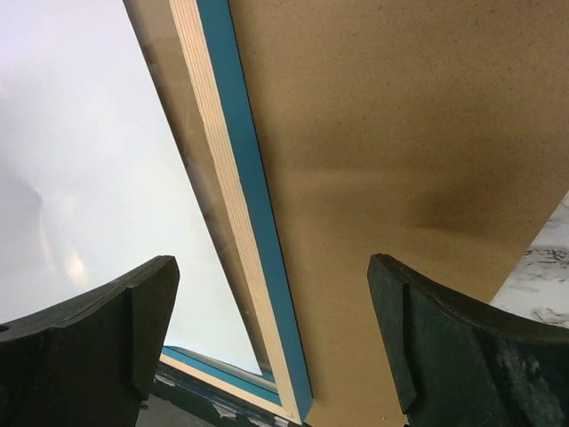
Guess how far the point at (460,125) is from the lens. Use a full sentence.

The camera is separated from the point at (460,125) by 13.4 centimeters.

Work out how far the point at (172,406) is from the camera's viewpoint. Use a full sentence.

The distance from the camera to the point at (172,406) comes out to 47.7 centimeters.

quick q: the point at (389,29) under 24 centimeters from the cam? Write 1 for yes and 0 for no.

1

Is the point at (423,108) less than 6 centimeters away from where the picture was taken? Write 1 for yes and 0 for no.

0

